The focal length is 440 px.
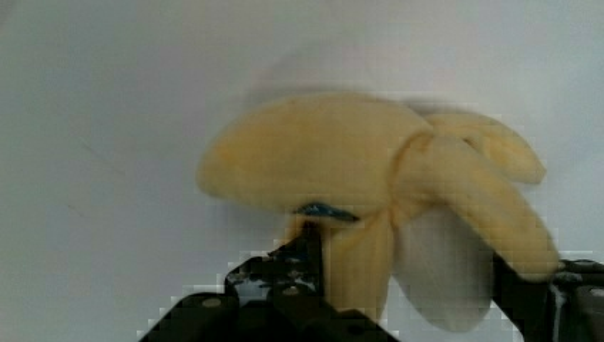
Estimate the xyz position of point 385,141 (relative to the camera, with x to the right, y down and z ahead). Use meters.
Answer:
(0.027, -0.008, 0.152)

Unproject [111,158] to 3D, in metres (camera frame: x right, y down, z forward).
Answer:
(-0.077, -0.003, 0.173)

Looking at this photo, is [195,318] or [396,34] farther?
[396,34]

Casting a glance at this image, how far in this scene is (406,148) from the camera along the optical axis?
151 millimetres

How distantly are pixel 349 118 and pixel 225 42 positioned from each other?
0.193ft

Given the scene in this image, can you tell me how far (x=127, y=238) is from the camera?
17.2 cm

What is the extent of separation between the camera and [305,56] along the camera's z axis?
177mm

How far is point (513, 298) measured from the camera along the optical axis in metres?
0.139

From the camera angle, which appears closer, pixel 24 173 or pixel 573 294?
pixel 573 294

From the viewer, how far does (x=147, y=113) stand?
0.564 ft

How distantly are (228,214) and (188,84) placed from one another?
5.4 cm

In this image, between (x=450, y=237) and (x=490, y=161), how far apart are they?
0.029 meters

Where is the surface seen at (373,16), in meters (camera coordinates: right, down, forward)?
(0.026, -0.059, 0.173)

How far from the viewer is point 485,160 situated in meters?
0.149

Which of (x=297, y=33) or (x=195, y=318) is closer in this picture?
(x=195, y=318)

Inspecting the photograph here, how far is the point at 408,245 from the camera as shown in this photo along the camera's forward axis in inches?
6.09

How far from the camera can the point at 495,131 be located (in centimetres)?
16.8

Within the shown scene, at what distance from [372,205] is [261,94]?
65mm

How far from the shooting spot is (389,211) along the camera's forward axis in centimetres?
15.3

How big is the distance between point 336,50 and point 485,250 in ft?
0.307

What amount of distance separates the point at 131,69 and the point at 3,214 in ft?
0.241
